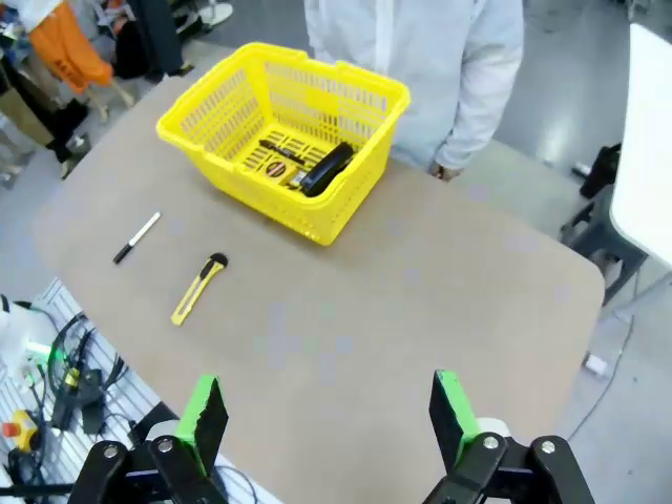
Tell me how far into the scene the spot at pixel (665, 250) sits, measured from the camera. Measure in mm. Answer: Looks like 584mm.
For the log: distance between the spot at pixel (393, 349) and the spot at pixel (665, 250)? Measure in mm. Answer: Roughly 621mm.
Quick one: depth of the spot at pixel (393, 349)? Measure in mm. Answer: Its depth is about 558mm.
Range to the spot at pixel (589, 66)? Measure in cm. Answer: The spot at pixel (589, 66) sits about 210.8cm away.
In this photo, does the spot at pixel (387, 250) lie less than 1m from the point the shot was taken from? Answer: yes
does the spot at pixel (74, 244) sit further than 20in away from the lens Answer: yes
